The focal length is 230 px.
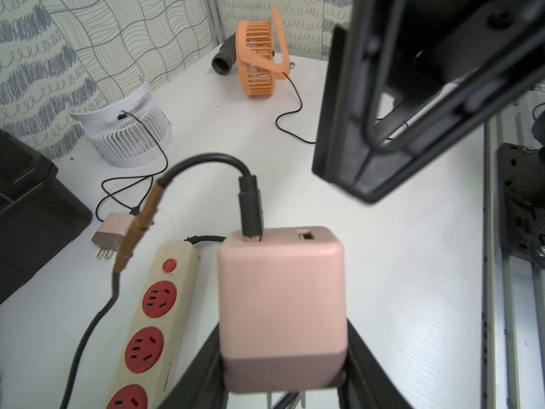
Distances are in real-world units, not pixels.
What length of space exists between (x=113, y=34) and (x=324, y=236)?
0.63 metres

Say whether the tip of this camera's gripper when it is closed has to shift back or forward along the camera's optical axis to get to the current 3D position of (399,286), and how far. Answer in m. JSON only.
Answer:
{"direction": "forward", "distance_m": 0.162}

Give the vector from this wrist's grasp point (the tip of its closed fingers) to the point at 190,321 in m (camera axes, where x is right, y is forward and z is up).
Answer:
(-0.099, 0.176, -0.077)

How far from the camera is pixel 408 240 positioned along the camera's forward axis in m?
0.29

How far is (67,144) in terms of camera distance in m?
0.47

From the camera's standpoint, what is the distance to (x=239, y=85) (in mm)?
537

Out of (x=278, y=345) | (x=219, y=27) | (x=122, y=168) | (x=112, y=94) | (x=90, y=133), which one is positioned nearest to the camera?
(x=278, y=345)

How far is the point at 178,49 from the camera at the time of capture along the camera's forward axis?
611 millimetres

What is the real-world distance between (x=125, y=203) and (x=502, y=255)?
52.6 cm

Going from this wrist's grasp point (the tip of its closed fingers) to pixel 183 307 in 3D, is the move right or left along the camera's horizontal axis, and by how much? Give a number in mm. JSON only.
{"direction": "left", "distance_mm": 105}

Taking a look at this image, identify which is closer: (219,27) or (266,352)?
(266,352)

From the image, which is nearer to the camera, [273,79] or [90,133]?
[90,133]

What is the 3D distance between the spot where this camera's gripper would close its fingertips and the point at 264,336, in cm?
2.6

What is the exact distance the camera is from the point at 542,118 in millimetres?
228

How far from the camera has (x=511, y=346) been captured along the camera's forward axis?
0.22 meters

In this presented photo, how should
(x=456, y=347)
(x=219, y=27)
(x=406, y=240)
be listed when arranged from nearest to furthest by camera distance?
(x=456, y=347) < (x=406, y=240) < (x=219, y=27)

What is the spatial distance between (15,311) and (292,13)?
0.71m

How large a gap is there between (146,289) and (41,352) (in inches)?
5.10

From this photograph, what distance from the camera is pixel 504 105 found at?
2.68 inches

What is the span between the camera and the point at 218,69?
22.41 inches

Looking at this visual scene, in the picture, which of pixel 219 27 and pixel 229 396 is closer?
pixel 229 396

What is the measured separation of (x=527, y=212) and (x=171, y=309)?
1.446 feet

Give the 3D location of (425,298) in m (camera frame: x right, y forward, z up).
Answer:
(0.171, 0.248, -0.098)

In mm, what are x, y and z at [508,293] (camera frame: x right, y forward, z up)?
(260, 238, -92)

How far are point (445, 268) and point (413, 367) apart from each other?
0.11 metres

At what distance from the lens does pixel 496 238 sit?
0.27 meters

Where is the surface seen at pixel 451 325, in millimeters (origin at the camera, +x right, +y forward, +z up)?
(188, 231, -119)
